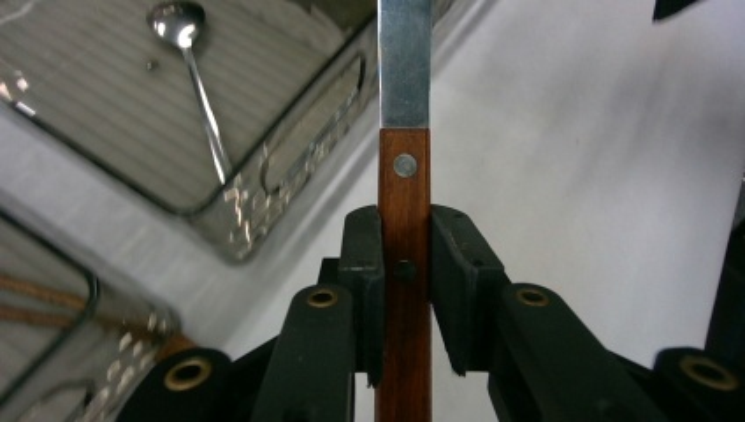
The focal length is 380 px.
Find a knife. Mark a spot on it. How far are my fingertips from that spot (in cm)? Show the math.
Where the fingertips would meet: at (404, 236), depth: about 11.4 cm
Knife: at (401, 155), depth: about 8.8 cm
Forward = object depth - fingertip depth = 8.8 - 11.4 = -2.6 cm
Right of the fingertips: about -0.3 cm
Down from the fingertips: about -2.0 cm
Straight-line distance = sqrt(forward^2 + right^2 + down^2) = sqrt((-2.6)^2 + (-0.3)^2 + (-2.0)^2) = 3.3 cm
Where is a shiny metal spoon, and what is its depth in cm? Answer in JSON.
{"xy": [176, 18], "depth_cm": 25.5}
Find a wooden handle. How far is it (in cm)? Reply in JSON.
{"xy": [405, 389], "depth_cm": 9.0}
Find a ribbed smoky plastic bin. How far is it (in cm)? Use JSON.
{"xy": [94, 78], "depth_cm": 23.8}
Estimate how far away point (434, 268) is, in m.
0.09
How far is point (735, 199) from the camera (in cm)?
24.8
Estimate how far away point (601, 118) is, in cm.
26.4
